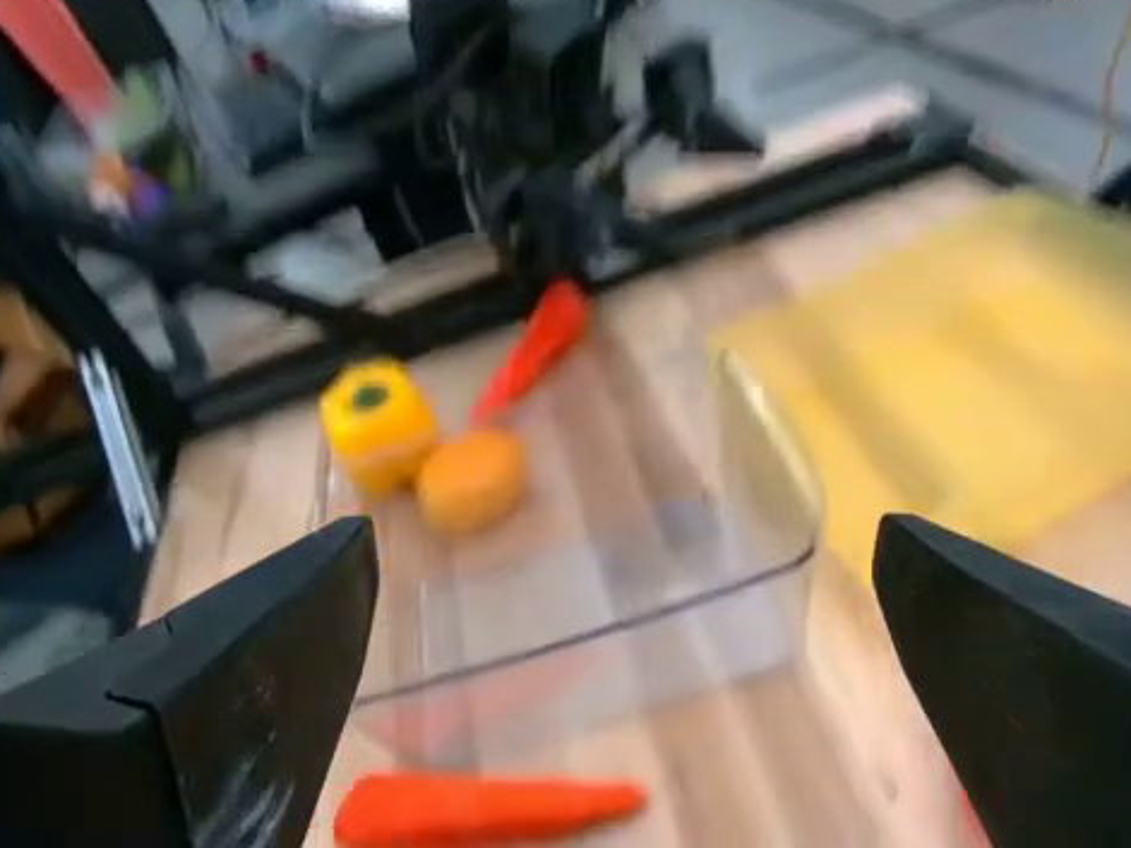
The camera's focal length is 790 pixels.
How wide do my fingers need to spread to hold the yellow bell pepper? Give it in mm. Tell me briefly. Something like 75 millimetres.
